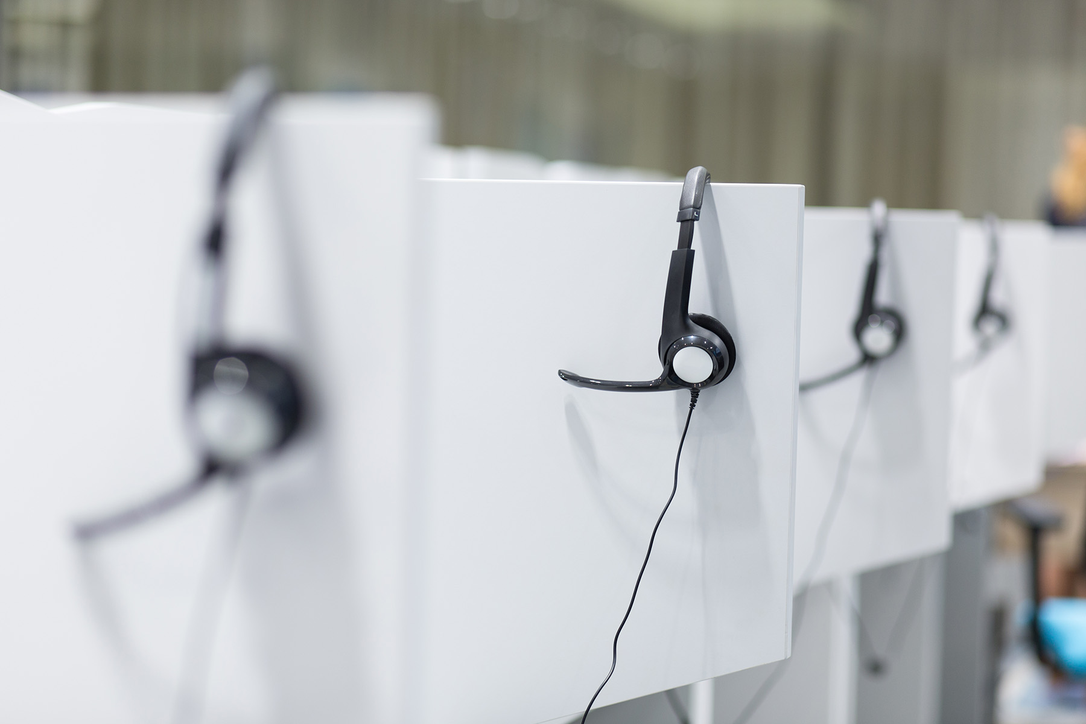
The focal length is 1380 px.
Q1. So how far away from us is the black headset at column 217, row 368 in this picture, in centimeters?
A1. 74.0

Q2. Which one is more in the foreground, the headset ear cup at column 721, row 335 or the silver ear cup center at column 233, row 425?
A2. silver ear cup center

Q3. what depth is the point at column 718, row 432 at
(in centimeters)
A3. 97.7

Q4. please estimate depth for the point at column 656, row 447
(in centimeters)
A4. 96.4

